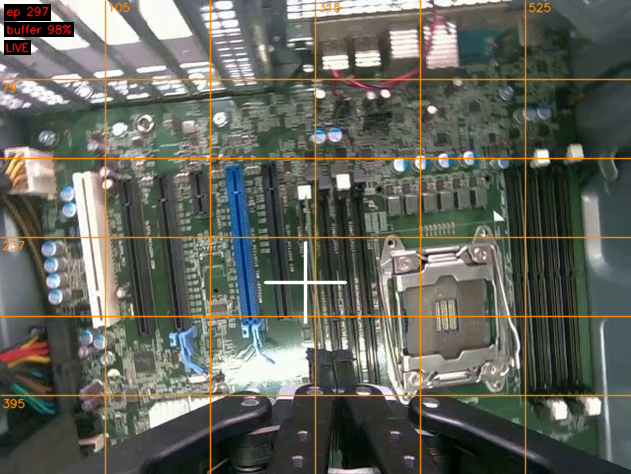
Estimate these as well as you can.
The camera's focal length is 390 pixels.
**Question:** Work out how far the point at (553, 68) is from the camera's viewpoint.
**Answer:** 23.4 centimeters

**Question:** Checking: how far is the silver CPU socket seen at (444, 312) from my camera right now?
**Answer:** 23.4 centimeters

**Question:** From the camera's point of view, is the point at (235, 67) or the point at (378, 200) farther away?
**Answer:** the point at (378, 200)

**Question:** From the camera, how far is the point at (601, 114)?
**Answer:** 21.6 centimeters

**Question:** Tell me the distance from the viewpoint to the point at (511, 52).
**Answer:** 22.2 centimeters

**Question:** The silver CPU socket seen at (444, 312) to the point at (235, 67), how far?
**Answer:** 17.9 centimeters

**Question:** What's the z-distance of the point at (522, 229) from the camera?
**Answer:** 23.4 centimeters

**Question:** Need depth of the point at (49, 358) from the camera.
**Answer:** 20.6 centimeters

